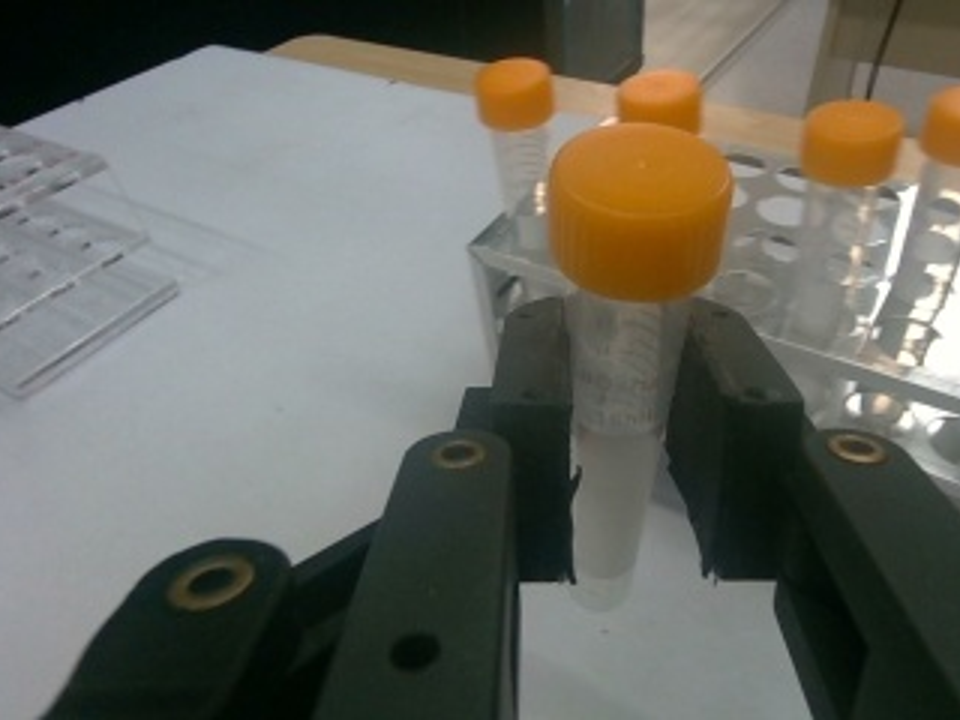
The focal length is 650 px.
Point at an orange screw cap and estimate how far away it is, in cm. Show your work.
Pixel: (514, 82)
Endpoints: (475, 94), (553, 94)
Size in the image = 553 - 475 = 78 px
Actual size ≈ 2.0 cm
Distance = focal length * actual size / size in the image = 650 * 2.0 / 78 = 16.7 cm
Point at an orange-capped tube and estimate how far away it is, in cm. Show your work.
Pixel: (658, 94)
Endpoints: (620, 90), (700, 104)
Size in the image = sqrt((700 - 620)^2 + (104 - 90)^2) = 81 px
Actual size ≈ 1.9 cm
Distance = focal length * actual size / size in the image = 650 * 1.9 / 81 = 15.2 cm
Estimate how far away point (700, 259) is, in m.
0.066
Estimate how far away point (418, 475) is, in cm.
7.0
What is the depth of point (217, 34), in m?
0.949
